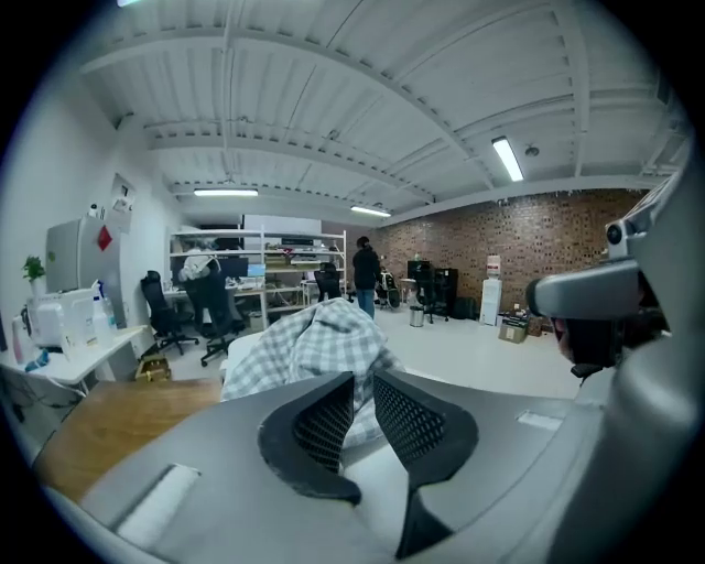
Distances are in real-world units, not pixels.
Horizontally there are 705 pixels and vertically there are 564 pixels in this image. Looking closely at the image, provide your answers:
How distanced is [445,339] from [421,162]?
2.866 meters

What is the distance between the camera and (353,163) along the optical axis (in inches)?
93.24

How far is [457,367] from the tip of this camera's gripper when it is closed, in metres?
1.953

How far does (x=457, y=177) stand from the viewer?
2561 mm

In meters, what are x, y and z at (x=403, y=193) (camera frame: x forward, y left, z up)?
(3.514, -1.117, 2.193)

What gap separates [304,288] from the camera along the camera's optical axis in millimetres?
3399

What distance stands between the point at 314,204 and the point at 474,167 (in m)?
3.529

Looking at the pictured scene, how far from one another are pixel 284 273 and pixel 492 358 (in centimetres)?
404.9

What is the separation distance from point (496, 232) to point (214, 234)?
543.9 cm

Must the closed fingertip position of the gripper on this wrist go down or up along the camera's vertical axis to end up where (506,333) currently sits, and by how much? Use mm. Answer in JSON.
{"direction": "down", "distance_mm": 643}

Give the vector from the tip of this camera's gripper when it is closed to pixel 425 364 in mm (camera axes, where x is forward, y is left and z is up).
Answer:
(1529, -753, -798)

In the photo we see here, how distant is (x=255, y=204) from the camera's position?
3.221m

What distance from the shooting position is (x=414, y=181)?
273.1 cm

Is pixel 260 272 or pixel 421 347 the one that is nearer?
pixel 421 347

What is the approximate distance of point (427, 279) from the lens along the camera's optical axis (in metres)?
2.842

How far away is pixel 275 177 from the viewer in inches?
105.28

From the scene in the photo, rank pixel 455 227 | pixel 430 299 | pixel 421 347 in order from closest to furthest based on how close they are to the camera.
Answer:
1. pixel 421 347
2. pixel 430 299
3. pixel 455 227

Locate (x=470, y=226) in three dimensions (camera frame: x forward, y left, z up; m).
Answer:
(2.945, -2.394, 1.256)

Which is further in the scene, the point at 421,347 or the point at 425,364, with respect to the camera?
the point at 421,347

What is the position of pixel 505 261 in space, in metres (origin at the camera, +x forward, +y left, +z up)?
(2.465, -2.781, 0.465)

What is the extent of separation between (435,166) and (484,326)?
2.967m

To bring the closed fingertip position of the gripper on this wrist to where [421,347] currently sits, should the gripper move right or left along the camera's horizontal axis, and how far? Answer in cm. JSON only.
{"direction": "right", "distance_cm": 84.8}

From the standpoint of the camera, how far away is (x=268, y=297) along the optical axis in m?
3.314

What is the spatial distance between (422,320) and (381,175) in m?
2.708

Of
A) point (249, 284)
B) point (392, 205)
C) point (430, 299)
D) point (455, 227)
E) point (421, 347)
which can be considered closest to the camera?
point (421, 347)

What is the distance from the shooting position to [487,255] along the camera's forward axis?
2.746 m
